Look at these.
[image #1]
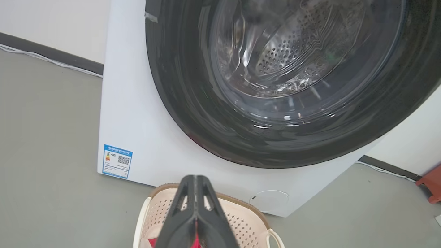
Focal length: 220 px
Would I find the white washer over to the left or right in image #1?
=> left
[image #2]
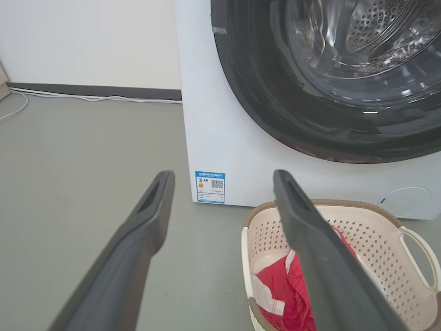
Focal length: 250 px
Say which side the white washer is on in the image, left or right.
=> right
